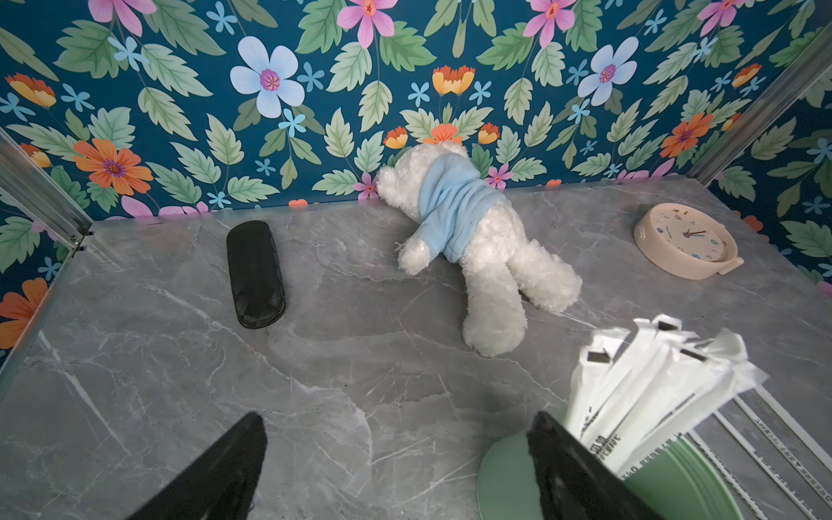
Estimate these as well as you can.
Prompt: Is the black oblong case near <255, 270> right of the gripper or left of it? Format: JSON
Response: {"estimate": "left"}

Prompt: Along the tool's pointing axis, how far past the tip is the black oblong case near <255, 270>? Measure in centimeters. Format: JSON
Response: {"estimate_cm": 27.2}

